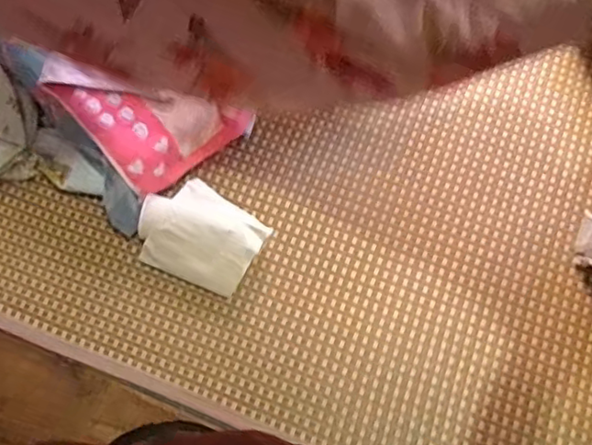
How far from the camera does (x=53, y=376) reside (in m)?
0.705

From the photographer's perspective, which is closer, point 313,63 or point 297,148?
point 313,63

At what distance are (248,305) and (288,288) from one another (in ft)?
0.177

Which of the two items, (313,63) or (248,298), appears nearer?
(313,63)

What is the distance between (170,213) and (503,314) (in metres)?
0.416

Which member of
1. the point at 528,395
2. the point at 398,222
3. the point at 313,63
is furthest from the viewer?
the point at 398,222

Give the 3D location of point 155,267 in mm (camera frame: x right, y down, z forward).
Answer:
(-172, 54, 751)

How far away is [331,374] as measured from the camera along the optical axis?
0.725m

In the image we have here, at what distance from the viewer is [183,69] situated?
60.3 cm

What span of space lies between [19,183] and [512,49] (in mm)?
647

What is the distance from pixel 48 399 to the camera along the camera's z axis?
697mm

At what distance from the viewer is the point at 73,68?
2.360ft

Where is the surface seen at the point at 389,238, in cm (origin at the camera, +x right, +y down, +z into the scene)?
(11.7, 2.0, 77.6)

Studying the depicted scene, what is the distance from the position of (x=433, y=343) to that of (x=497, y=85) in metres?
0.375

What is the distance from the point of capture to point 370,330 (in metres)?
0.741

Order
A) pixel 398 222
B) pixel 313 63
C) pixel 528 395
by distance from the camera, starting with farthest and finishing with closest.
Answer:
pixel 398 222 → pixel 528 395 → pixel 313 63

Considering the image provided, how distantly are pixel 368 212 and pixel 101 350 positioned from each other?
0.372 metres

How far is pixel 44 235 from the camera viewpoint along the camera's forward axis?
30.85 inches

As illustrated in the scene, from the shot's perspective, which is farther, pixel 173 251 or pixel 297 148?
pixel 297 148

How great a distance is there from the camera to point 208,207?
729 millimetres

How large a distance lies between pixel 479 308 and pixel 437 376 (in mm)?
98

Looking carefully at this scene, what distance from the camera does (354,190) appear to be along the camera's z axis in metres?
0.805

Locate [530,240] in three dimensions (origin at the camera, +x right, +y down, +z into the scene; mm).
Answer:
(291, 22, 770)
